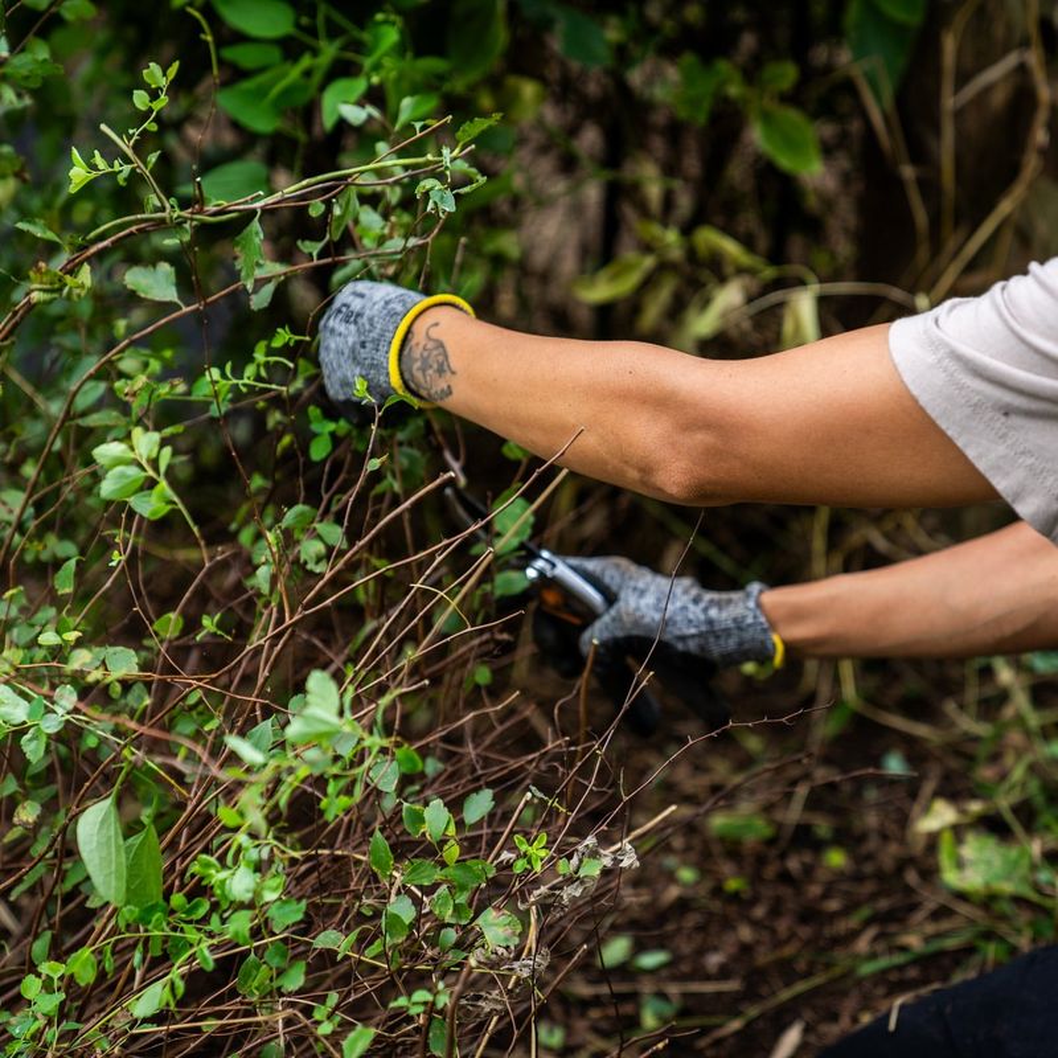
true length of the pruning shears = 0.24 m.
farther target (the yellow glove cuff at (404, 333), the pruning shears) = The pruning shears.
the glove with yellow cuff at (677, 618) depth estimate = 1.31 m.
